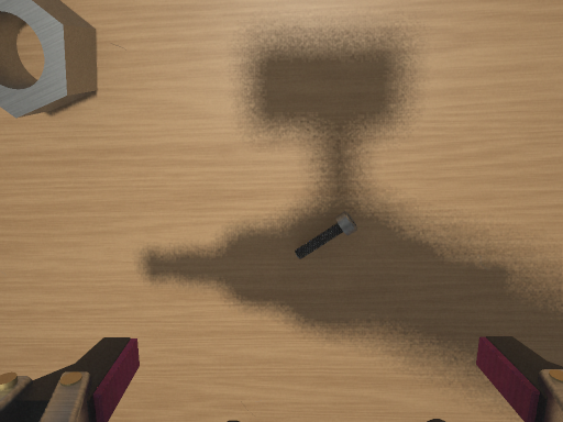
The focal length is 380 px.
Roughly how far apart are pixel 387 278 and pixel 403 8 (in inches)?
4.28

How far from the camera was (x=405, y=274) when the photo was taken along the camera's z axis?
17.2 centimetres

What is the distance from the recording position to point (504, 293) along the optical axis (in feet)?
0.565

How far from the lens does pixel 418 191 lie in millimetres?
157

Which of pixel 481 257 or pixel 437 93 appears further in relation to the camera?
pixel 481 257

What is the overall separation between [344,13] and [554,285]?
0.145 m

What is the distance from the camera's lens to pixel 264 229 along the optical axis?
16.9 centimetres

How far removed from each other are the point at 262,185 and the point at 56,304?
4.89 inches

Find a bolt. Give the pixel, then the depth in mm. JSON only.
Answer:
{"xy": [328, 234], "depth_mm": 160}

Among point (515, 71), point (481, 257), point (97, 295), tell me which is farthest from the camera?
point (97, 295)

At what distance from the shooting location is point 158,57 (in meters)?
0.145

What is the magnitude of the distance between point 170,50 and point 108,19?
25 mm

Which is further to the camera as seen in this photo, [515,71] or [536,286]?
[536,286]

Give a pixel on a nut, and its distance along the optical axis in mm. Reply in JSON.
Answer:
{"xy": [61, 57], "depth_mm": 128}

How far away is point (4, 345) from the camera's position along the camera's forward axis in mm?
206

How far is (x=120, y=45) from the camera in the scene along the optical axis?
0.474 feet

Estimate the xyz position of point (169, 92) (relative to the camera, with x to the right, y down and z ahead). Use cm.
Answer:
(-4.3, -4.6, 15.0)

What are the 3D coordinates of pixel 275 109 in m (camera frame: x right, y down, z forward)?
(-0.002, -0.039, 0.149)

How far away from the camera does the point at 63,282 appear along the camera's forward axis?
0.188m
